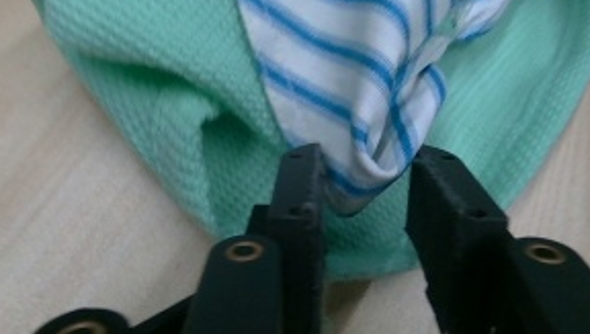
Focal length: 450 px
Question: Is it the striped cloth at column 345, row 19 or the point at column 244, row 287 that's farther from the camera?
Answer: striped cloth at column 345, row 19

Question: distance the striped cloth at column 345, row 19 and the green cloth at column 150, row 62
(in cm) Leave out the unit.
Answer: 4.2

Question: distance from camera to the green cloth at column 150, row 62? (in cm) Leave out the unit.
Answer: 9.3

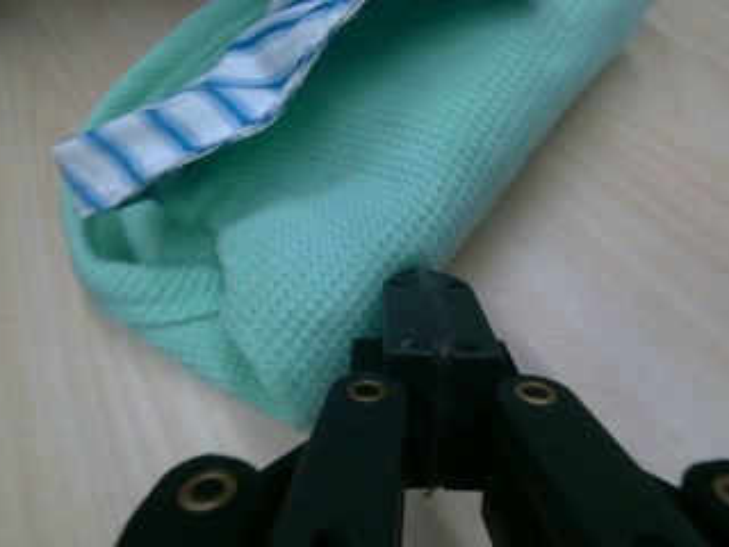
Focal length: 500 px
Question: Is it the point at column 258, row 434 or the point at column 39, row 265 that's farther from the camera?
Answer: point at column 39, row 265

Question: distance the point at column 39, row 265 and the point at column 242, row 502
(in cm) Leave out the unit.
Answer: 14.0

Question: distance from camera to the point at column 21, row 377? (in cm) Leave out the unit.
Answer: 14.1

